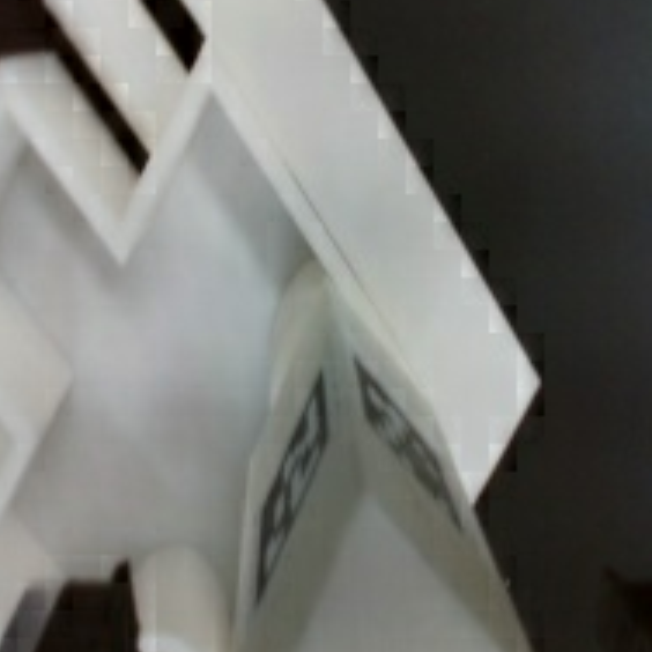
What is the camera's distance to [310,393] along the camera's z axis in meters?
0.102

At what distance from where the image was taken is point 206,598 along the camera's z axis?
0.518 feet

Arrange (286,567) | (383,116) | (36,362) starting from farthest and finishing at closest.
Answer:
(36,362) > (383,116) > (286,567)

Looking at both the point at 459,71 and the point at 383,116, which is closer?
the point at 383,116

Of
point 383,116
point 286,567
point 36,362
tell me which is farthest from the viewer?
point 36,362

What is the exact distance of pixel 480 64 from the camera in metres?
0.152

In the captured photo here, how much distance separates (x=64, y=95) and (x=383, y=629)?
0.362 feet

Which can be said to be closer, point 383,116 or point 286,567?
point 286,567

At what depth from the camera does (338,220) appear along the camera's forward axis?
0.414 ft

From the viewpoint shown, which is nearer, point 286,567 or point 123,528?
point 286,567

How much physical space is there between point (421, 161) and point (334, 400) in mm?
77

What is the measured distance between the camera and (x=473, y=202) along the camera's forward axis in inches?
6.22

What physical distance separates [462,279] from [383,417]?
4.6 cm

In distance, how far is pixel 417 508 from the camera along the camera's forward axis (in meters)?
0.079

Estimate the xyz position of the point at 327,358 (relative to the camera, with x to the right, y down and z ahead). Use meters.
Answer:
(0.000, 0.003, 0.102)

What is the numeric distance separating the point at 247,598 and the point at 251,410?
2.81 inches

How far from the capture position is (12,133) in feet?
0.424

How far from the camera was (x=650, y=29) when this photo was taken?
15.5 cm

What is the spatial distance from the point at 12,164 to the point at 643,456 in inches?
7.50

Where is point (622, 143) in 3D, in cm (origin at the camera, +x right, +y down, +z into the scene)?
(8.6, -3.0, 15.9)

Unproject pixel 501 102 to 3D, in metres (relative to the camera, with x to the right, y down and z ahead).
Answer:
(0.049, -0.035, 0.154)

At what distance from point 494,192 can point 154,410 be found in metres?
0.104

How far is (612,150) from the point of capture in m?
0.159
